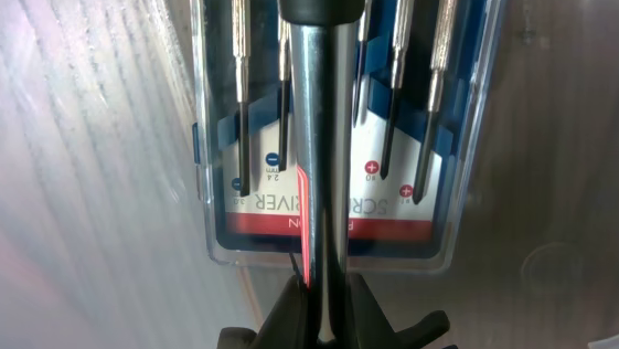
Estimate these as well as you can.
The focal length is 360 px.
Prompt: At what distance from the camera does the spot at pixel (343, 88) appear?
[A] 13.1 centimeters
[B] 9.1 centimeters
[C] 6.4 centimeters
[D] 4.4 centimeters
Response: C

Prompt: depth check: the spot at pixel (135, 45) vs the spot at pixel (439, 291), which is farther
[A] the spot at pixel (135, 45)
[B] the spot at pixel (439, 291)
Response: B

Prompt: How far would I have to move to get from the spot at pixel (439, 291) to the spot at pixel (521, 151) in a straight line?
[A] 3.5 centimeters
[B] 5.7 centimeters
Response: B

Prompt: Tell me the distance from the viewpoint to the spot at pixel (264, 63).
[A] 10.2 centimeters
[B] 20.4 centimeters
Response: A

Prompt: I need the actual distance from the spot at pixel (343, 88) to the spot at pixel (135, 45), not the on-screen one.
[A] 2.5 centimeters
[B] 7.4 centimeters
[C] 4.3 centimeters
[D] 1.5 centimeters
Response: B

